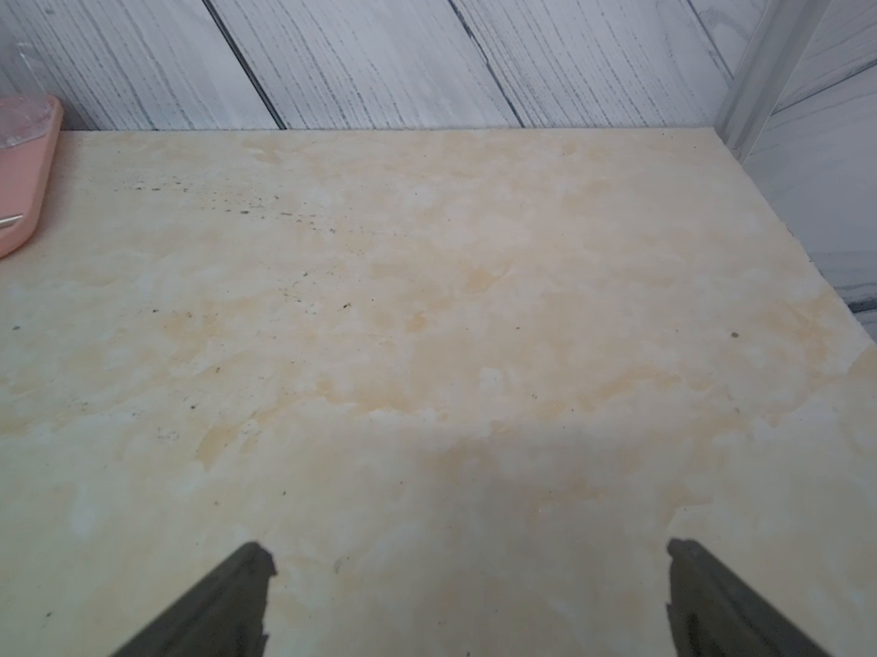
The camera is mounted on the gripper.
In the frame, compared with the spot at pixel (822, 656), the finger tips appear higher.
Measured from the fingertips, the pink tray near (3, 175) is 424 mm away.
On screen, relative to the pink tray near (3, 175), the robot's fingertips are lower.
